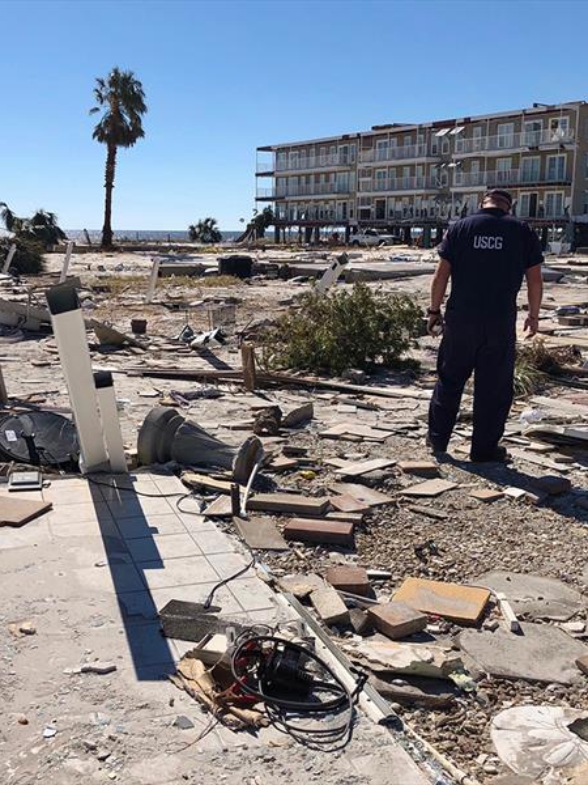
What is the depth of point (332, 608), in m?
4.023
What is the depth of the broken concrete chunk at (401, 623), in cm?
382.8
